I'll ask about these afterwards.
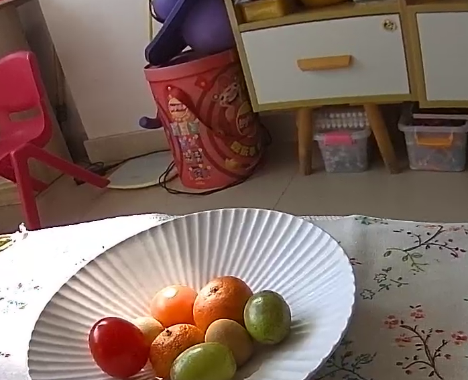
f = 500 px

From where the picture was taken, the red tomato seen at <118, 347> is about 273mm away.
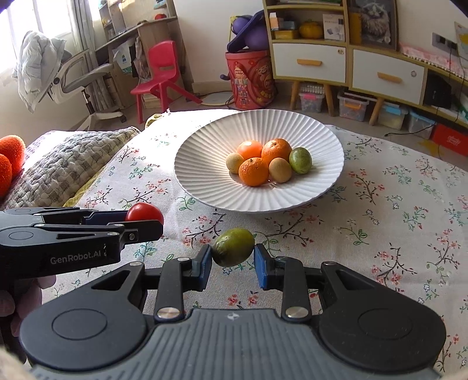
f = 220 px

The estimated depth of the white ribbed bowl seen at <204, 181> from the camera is 251mm.
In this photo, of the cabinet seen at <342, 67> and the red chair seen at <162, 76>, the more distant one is the red chair.
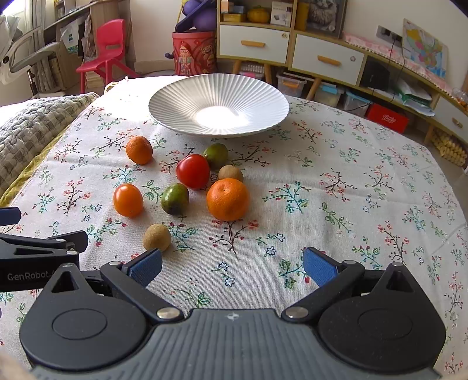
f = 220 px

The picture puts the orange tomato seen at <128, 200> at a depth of 197mm.
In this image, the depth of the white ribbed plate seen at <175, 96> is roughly 325mm.
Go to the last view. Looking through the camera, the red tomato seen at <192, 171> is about 223mm away.
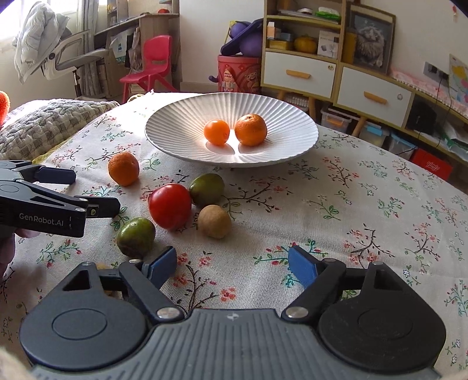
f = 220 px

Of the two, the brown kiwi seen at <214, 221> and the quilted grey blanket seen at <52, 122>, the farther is the quilted grey blanket.
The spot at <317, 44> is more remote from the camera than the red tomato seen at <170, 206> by 709mm.
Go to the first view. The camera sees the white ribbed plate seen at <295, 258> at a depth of 331mm.
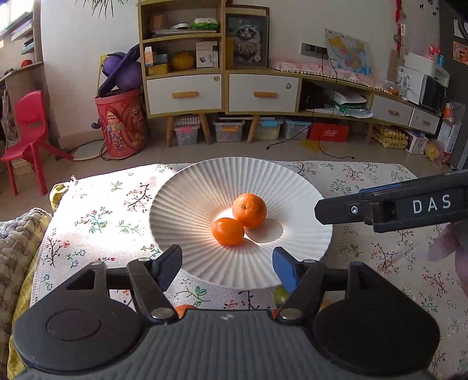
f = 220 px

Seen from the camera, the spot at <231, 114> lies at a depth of 1040mm.
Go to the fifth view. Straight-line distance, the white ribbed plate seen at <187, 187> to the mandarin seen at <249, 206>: 91mm.
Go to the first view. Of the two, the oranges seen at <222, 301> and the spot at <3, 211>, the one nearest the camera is the oranges seen at <222, 301>.
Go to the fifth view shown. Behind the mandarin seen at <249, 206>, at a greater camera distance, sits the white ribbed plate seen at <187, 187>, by 41mm.
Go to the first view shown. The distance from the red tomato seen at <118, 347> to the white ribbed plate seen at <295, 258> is 130mm.
